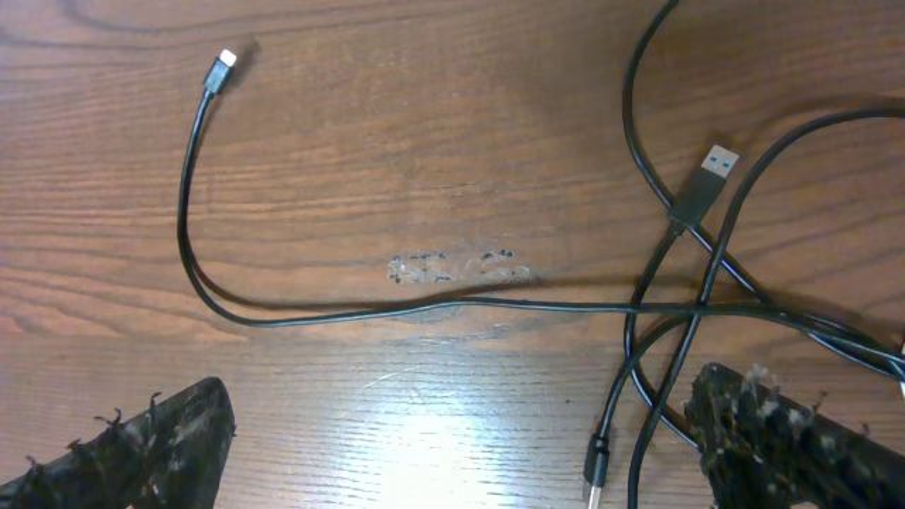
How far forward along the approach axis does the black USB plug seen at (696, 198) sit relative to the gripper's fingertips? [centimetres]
14.8
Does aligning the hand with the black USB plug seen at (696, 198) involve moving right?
yes
